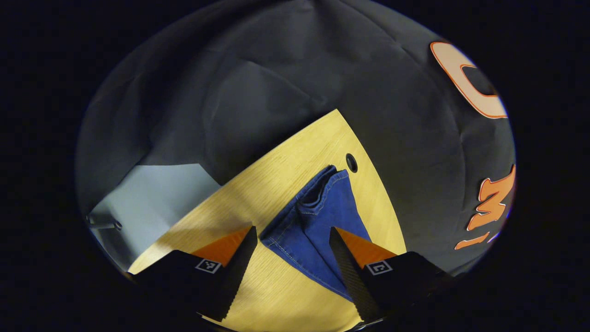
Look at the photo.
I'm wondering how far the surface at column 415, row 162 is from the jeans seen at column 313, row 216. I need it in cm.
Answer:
I'd say 41.4 centimeters.
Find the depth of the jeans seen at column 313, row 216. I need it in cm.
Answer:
That's 21.0 centimeters.
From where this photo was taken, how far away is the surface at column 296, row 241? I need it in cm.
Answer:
About 18.3 centimeters from the camera.
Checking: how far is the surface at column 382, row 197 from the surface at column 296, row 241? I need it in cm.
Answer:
Roughly 42.5 centimeters.
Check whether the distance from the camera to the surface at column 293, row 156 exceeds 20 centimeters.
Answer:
Yes
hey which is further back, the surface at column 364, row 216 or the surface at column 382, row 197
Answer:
The more distant is the surface at column 382, row 197.
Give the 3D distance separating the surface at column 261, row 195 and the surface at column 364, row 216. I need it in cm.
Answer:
About 30.3 centimeters, straight-line.
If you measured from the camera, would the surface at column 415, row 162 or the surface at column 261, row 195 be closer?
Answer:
It looks like the surface at column 261, row 195 is nearer.
